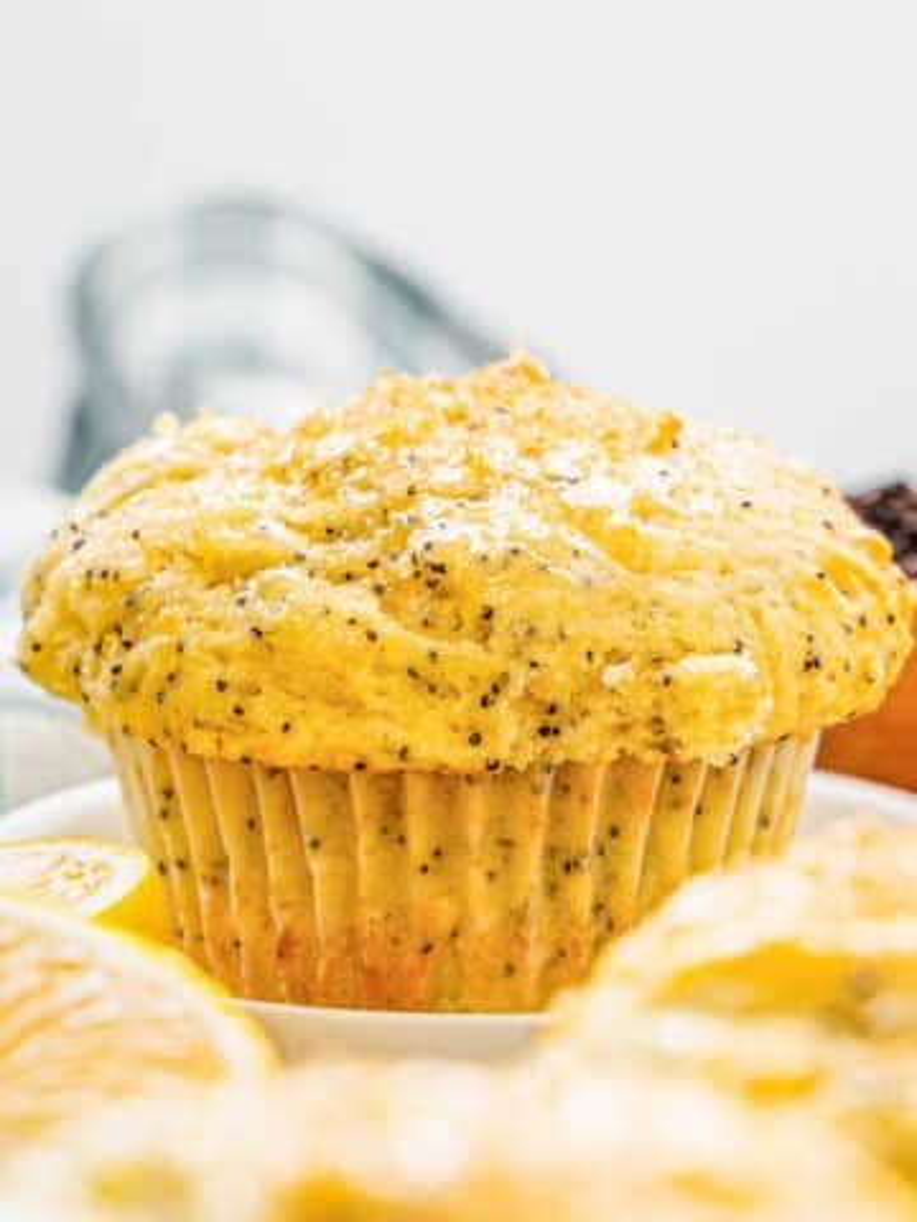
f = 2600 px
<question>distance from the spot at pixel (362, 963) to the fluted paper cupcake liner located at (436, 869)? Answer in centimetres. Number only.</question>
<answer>1.2</answer>
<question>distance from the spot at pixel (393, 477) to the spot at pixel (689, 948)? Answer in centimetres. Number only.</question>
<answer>8.9</answer>
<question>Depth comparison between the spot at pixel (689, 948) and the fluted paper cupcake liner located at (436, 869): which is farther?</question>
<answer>fluted paper cupcake liner located at (436, 869)</answer>
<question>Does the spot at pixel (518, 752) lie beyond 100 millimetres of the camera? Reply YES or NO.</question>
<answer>YES</answer>
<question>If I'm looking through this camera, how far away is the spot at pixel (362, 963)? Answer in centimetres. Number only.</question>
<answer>25.1</answer>
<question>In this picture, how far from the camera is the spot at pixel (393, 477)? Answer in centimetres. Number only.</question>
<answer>24.8</answer>
